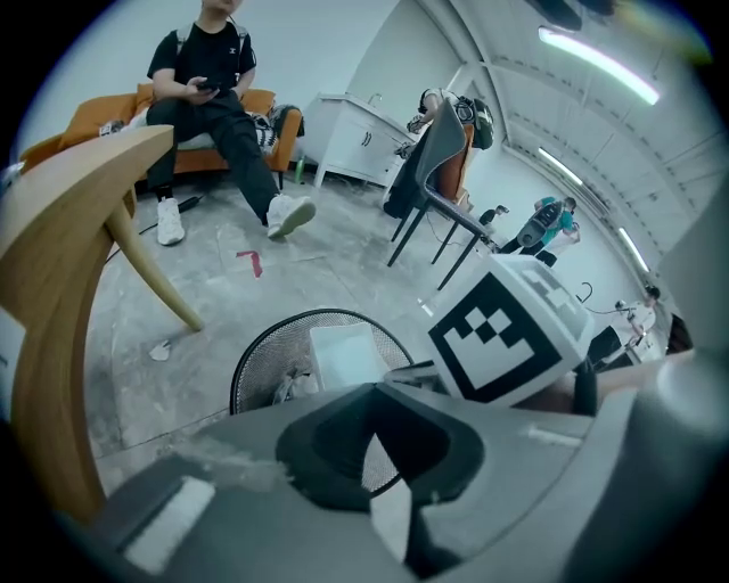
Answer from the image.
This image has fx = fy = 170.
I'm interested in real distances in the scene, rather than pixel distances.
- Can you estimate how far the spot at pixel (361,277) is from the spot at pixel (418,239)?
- about 87 cm
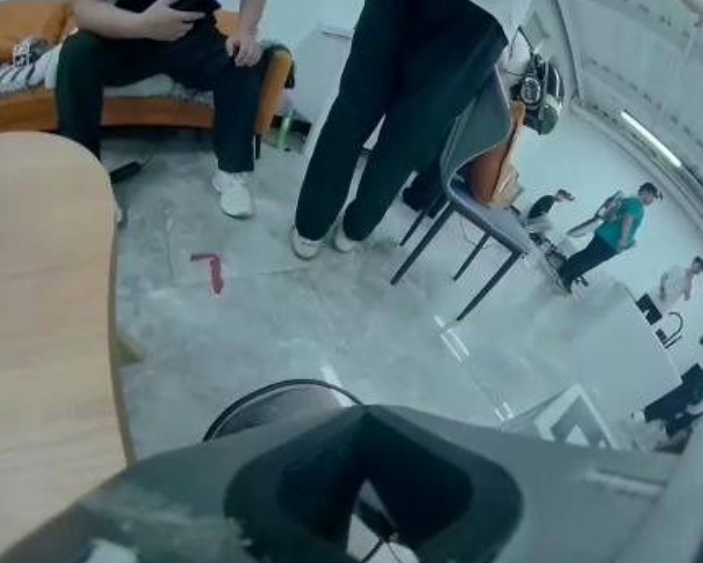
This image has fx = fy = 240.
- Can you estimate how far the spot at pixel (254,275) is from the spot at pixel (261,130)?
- about 77 cm
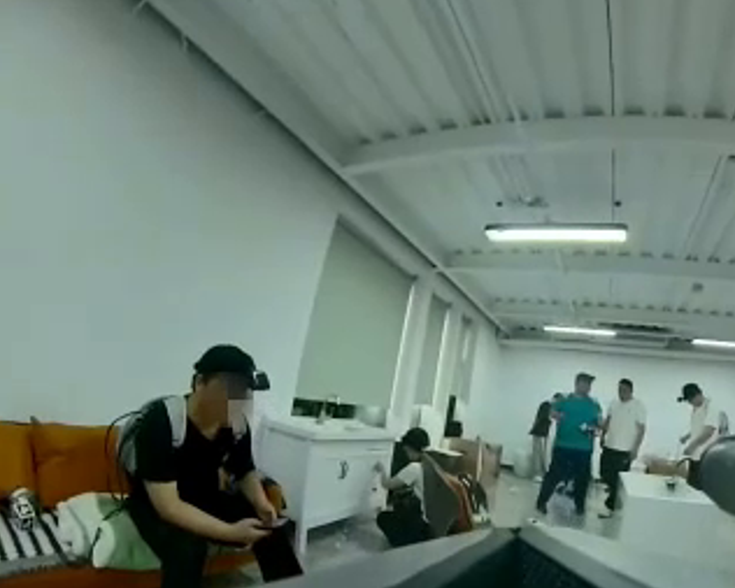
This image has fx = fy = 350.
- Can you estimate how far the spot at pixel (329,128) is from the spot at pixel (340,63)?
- about 58 cm
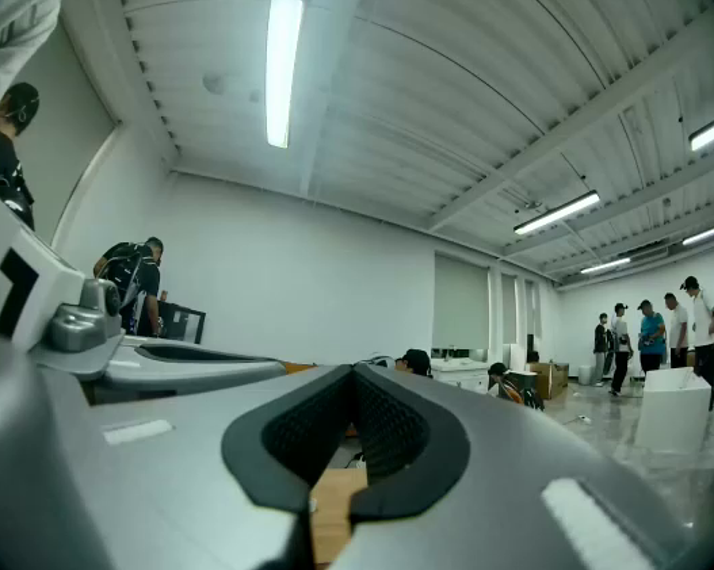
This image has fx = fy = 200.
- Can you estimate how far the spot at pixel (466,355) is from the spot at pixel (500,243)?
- about 203 cm
